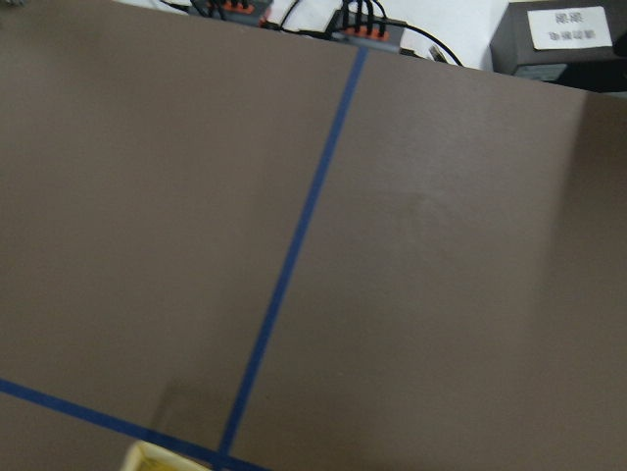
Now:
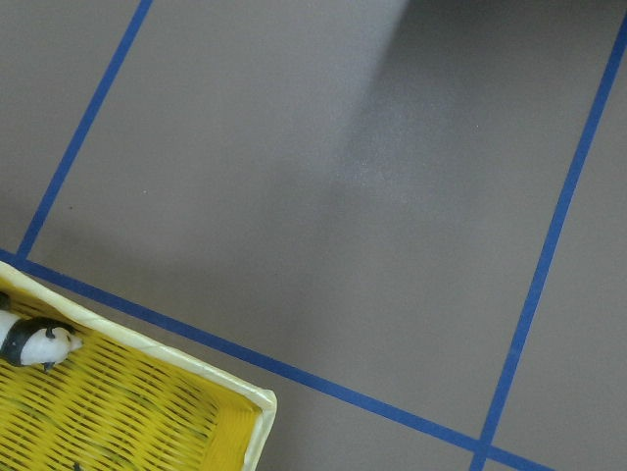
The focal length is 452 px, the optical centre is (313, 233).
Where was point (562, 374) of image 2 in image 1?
out of view
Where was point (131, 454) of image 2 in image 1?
out of view
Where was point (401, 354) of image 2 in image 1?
out of view
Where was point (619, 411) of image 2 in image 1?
out of view
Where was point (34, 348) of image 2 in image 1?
out of view
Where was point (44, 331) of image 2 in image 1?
out of view
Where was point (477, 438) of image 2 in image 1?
out of view
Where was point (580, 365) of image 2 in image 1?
out of view
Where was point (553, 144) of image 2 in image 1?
out of view
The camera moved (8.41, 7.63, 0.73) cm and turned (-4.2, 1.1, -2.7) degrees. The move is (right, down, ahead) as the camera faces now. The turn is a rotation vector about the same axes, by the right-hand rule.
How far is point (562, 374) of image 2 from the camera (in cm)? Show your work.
Same point in image 1: out of view, so can't triangulate
Estimated depth ≈ 36.1 cm
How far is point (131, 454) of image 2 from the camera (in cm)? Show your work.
Same point in image 1: out of view, so can't triangulate
Estimated depth ≈ 34.3 cm
